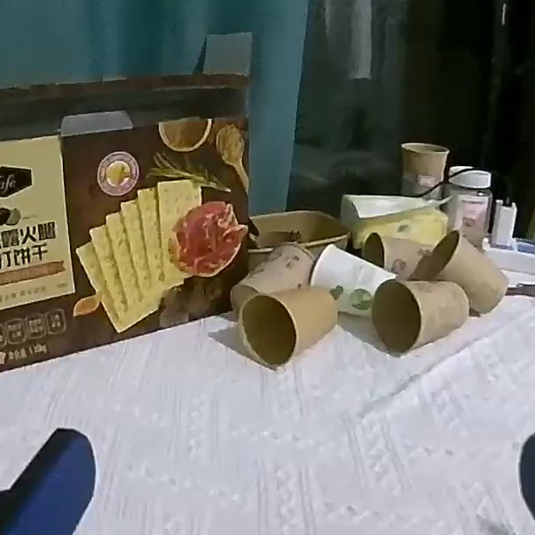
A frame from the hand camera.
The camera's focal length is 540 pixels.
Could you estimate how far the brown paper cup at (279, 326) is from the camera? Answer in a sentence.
The camera is separated from the brown paper cup at (279, 326) by 52.1 cm.

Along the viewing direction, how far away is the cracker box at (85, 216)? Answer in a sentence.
Measured from the camera, the cracker box at (85, 216) is 45.8 cm away.

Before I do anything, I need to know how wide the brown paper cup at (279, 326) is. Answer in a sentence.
A gripper closing on the brown paper cup at (279, 326) needs an opening of about 9.4 cm.

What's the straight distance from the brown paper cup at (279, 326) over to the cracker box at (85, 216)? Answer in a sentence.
A string stretched from the brown paper cup at (279, 326) to the cracker box at (85, 216) would measure 21.2 cm.

